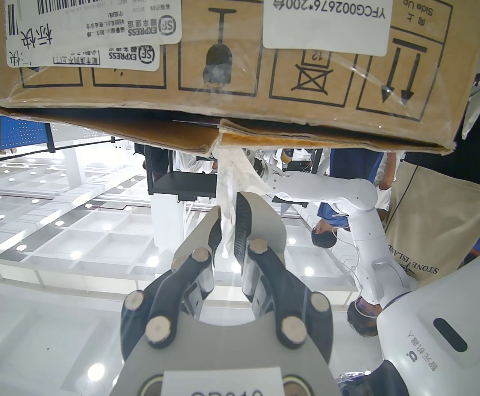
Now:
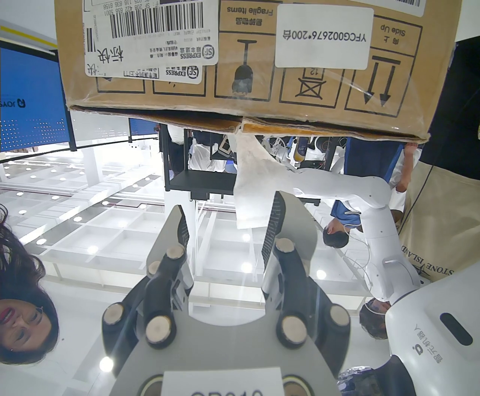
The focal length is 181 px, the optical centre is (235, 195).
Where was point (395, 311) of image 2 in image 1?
[387, 315]
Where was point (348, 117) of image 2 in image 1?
[360, 120]
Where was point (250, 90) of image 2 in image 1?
[229, 80]
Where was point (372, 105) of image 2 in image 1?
[391, 104]
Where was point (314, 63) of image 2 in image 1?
[316, 44]
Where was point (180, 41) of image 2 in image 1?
[127, 12]
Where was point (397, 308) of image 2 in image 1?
[389, 312]
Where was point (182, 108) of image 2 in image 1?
[134, 105]
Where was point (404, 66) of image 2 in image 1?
[431, 55]
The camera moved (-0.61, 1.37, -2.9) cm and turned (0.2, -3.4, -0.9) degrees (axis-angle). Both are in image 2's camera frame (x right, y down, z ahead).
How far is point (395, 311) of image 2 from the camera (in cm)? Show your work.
In image 1: (387, 315)
Lens distortion: too large to triangulate
Estimated depth ≈ 41.5 cm
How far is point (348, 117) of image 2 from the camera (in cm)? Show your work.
In image 1: (360, 120)
Lens distortion: too large to triangulate
Estimated depth ≈ 10.2 cm
